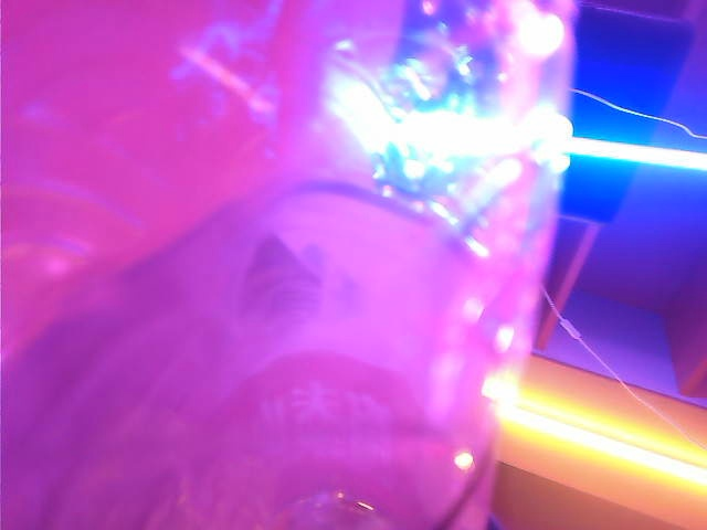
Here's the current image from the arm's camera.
Q1. what is distance of the surface at (651, 61) to the camera
Options: 0.93 metres | 1.32 metres
A1. 0.93 metres

Q2. I'd like the distance from the camera to the surface at (634, 266).
Options: 0.94 metres | 1.63 metres
A2. 1.63 metres

Q3. Let me know the depth of the surface at (565, 276).
Options: 0.37 metres | 1.34 metres | 0.71 metres
A3. 1.34 metres

Q4. Is the surface at (566, 277) farther from the camera than the surface at (633, 304), or is it the other way around?
Options: the surface at (633, 304) | the surface at (566, 277)
A4. the surface at (633, 304)

